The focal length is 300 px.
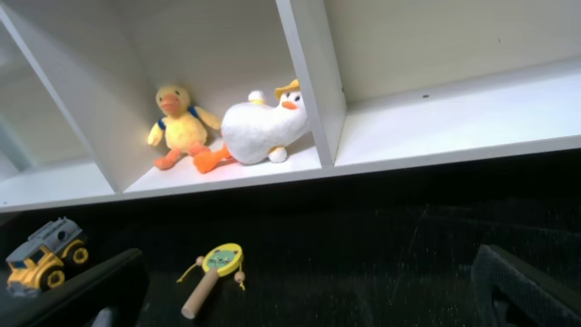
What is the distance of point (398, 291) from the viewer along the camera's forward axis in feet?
0.870

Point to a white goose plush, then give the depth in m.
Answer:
(263,127), 0.345 m

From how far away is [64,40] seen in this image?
38.5 centimetres

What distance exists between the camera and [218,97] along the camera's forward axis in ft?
1.645

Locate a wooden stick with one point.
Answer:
[211,272]

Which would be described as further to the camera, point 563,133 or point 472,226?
point 472,226

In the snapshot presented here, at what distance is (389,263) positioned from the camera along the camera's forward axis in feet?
0.962

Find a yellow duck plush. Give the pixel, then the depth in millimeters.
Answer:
(182, 127), 471 millimeters

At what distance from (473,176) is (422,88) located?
152 millimetres

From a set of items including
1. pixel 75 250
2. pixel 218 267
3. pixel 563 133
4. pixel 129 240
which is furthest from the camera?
pixel 129 240

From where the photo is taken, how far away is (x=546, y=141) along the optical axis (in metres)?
0.253

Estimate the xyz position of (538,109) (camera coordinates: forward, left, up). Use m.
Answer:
(0.299, -0.254, 0.058)

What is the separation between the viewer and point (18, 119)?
691 mm

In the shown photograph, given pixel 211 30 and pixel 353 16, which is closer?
pixel 353 16

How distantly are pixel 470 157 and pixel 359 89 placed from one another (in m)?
0.227

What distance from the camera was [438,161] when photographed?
0.932 feet

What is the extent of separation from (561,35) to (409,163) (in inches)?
11.45

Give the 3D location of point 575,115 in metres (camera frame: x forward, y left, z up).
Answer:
(0.271, -0.263, 0.046)

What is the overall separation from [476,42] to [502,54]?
0.040 metres

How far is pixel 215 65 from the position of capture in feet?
1.555
